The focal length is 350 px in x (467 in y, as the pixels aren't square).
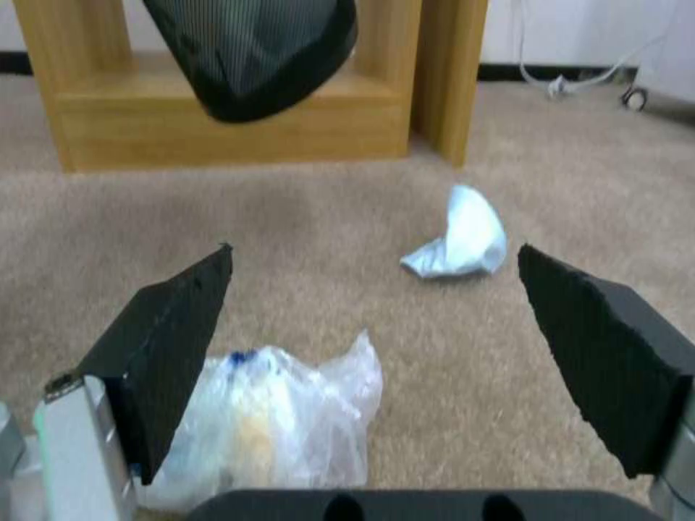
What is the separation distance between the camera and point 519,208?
559 mm

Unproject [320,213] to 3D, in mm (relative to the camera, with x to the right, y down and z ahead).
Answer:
(-42, -54, 518)

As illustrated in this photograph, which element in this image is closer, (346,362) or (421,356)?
(346,362)

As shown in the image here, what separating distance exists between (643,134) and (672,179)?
0.898ft

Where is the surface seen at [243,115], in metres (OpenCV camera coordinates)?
(-0.102, -0.107, 0.339)

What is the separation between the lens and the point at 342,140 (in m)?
0.655

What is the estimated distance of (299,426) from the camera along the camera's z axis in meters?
0.208

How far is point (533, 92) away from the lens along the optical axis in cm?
119.6

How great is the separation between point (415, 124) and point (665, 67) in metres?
0.851

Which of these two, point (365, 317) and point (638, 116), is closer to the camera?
point (365, 317)

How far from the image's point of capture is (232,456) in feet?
0.677

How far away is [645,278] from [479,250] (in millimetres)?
233

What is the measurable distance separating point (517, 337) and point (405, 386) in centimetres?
13.2

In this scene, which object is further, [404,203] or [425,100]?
[425,100]

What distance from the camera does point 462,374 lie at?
1.037 feet

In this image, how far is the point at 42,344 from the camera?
31.6cm

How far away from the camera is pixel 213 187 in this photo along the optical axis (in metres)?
0.557
